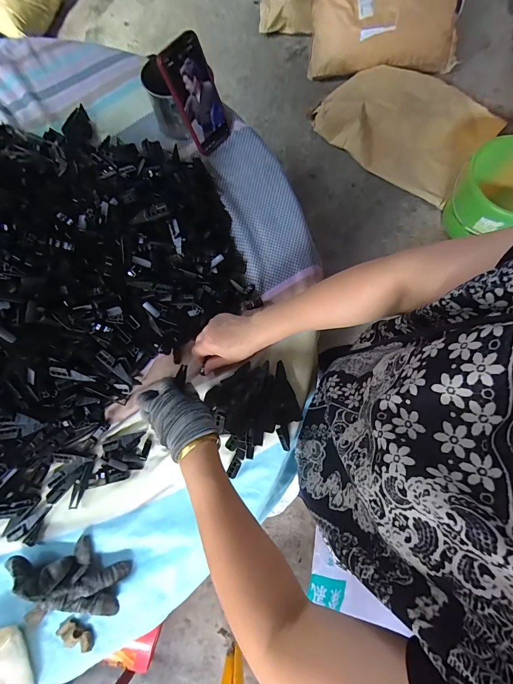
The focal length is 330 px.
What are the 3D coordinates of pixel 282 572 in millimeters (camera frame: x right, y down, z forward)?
(25, 223, 319)

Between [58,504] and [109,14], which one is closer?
[58,504]

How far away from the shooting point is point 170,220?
0.518 meters

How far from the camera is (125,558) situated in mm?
484

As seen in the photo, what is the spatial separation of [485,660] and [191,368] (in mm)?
450

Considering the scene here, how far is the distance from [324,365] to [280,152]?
51.17 inches

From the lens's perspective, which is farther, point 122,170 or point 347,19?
point 347,19

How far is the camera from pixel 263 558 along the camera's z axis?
0.320 meters

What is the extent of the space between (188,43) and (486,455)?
664 mm

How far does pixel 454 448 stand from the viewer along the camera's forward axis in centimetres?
23.5

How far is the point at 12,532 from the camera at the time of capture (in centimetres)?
49.0

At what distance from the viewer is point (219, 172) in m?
0.629

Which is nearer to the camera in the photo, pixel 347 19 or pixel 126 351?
pixel 126 351

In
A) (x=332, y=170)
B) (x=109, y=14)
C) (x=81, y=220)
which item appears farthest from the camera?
(x=109, y=14)

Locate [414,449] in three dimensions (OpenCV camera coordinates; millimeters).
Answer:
(116, 79, 242)

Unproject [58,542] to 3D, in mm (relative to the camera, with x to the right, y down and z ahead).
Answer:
(-295, 300, 493)

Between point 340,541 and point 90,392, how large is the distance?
0.403 metres

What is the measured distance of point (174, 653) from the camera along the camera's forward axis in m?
1.200

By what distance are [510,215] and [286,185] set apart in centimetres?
105.3

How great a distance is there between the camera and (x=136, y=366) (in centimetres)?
53.1

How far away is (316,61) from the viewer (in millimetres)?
1662

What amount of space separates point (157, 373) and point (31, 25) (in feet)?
7.998

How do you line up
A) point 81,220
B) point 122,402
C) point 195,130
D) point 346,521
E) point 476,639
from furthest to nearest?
point 195,130
point 122,402
point 81,220
point 346,521
point 476,639
